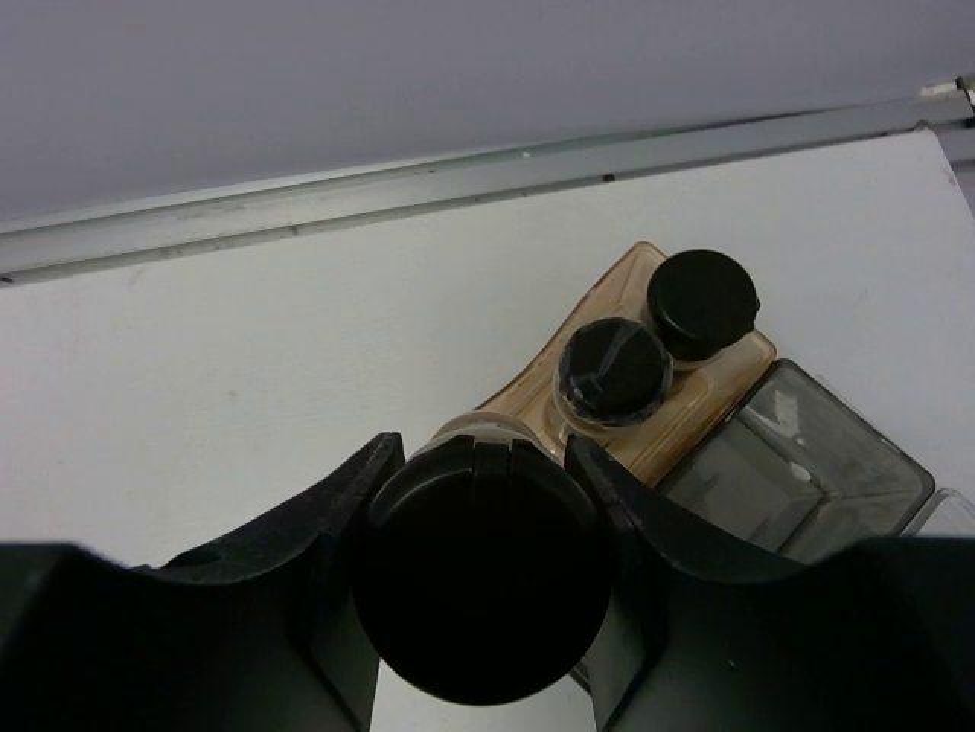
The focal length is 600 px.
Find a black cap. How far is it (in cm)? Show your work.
Position in the image: (485, 586)
Endpoints: (384, 659), (578, 487)
Size in pixels = sqrt((578 - 384)^2 + (659 - 487)^2) = 259 px
Real size ≈ 4.1 cm
Distance = focal length * real size / size in pixels = 600 * 4.1 / 259 = 9.5 cm
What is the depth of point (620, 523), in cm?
9.0
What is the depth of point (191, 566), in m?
0.069
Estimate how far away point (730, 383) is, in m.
0.260
